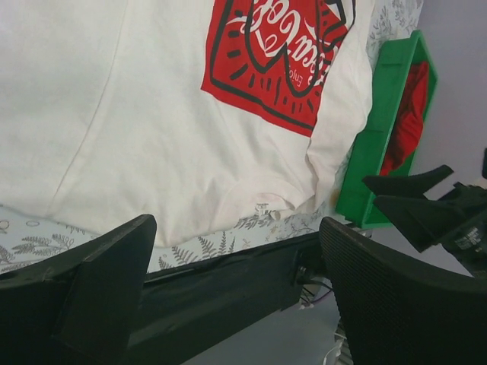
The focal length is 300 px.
Prompt: After going 420 mm forward, am I still short of the black strip at (242,70)?
Response: No.

Prompt: side-to-side offset of the black strip at (242,70) from fingertips
Answer in millimetres. Tell me briefly.
Response: Maybe 5 mm to the right.

